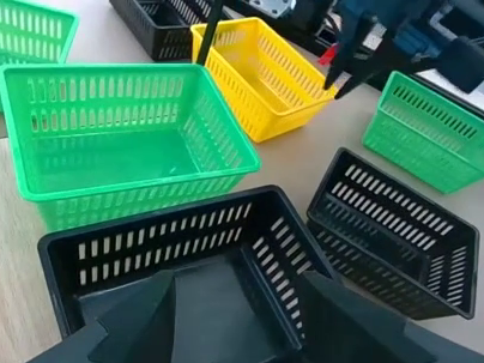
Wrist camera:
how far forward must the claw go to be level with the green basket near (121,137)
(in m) 0.233
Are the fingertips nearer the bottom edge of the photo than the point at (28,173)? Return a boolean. true
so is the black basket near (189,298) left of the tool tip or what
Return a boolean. true
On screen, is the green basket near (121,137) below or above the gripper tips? above
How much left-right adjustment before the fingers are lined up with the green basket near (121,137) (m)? left by 0.080
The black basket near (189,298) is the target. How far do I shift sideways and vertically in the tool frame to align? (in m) left by 0.020 / down by 0.089
